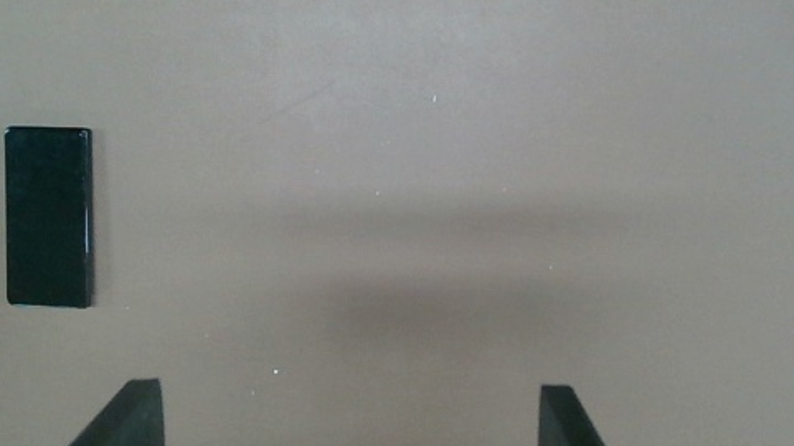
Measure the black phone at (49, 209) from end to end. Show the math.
Physical size ≈ 15.5 cm
Edge pixels: (49, 128), (49, 306)
Size in pixels = 306 - 128 = 178 px
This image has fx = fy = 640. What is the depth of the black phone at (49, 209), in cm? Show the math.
Distance = focal length · physical size / size in pixels = 640 · 15.5 / 178 = 55.7 cm
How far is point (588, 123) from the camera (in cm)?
54.0
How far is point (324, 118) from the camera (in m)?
0.542
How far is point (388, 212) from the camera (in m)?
0.549
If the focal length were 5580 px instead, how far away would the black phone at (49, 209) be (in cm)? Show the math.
Distance = focal length · physical size / size in pixels = 5580 · 15.5 / 178 = 485.9 cm
